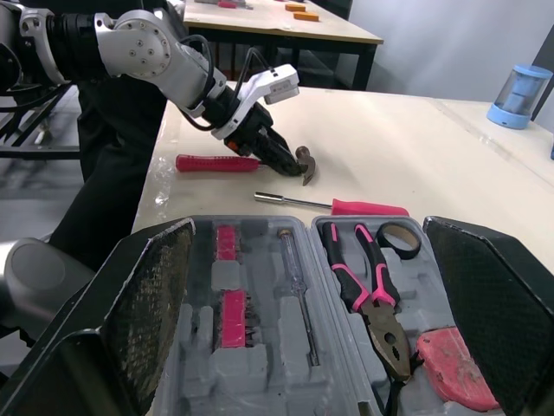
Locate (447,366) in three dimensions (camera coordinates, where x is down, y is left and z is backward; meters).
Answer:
(0.108, -0.114, -0.224)

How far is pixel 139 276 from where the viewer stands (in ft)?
0.215

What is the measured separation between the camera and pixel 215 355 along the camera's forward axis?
0.223 m

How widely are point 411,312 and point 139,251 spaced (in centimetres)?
25.9

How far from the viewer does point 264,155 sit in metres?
0.430

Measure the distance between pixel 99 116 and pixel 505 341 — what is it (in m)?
1.000

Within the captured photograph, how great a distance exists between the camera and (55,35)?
1.018ft

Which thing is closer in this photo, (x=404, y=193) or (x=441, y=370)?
(x=441, y=370)

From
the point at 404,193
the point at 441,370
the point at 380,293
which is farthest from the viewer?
the point at 404,193

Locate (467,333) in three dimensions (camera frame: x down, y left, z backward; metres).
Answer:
(0.030, -0.045, -0.080)

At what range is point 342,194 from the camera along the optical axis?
17.55 inches

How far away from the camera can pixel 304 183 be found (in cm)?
44.6

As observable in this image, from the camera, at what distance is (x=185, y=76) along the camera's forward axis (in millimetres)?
360

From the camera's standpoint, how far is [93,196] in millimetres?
824

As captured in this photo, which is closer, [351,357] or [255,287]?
[351,357]

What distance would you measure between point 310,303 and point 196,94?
0.253m

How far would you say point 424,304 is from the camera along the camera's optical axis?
28.3 centimetres

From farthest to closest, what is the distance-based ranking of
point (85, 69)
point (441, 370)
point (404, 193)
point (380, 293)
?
point (404, 193) > point (85, 69) > point (380, 293) > point (441, 370)

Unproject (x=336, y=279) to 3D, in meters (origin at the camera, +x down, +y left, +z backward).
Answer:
(0.062, -0.050, -0.286)

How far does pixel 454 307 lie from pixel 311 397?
0.553ft

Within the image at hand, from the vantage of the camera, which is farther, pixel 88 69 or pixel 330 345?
pixel 88 69

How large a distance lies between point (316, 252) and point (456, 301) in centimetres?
22.3

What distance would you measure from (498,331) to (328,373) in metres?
0.180
